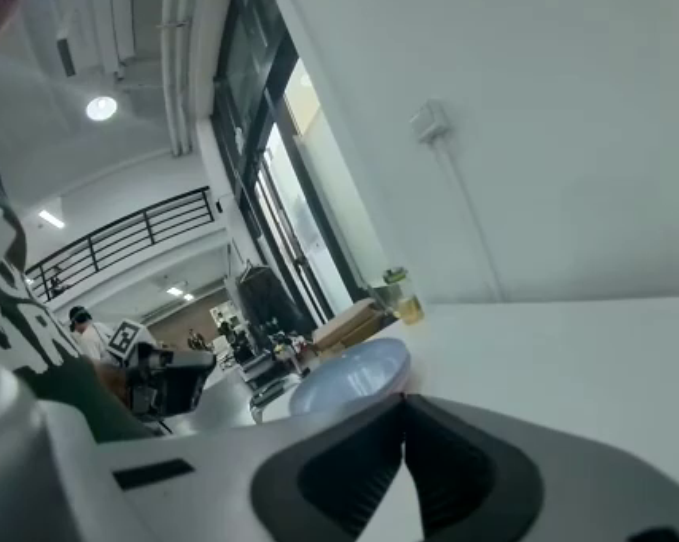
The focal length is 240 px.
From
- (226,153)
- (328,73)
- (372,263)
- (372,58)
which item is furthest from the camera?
(226,153)

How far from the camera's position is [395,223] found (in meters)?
0.783

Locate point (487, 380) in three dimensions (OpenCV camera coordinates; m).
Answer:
(0.221, 0.175, 0.305)

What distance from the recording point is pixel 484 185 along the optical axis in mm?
476

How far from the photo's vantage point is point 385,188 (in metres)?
0.760

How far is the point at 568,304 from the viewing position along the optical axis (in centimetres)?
33.2

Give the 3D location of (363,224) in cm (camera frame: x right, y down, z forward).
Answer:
(13.9, -28.2, 146.0)

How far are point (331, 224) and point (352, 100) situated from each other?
109.5 cm

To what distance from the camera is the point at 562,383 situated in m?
0.207

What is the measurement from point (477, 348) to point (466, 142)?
46.9cm

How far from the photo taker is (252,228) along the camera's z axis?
13.173 feet

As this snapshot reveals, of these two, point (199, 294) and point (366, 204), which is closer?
point (366, 204)

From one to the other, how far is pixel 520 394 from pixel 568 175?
416mm

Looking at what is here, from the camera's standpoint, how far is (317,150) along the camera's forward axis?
1.576m

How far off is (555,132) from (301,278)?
8.131 ft

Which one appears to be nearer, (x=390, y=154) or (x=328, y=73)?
(x=390, y=154)

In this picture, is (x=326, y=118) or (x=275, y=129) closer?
(x=326, y=118)

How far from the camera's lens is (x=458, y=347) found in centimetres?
43.5

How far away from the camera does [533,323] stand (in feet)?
1.168

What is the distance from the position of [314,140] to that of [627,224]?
1745 mm

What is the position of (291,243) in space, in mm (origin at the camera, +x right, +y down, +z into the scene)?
(-488, -272, 2502)

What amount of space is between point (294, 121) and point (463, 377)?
2024mm

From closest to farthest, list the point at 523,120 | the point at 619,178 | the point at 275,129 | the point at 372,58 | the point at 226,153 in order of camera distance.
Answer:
the point at 619,178, the point at 523,120, the point at 372,58, the point at 275,129, the point at 226,153
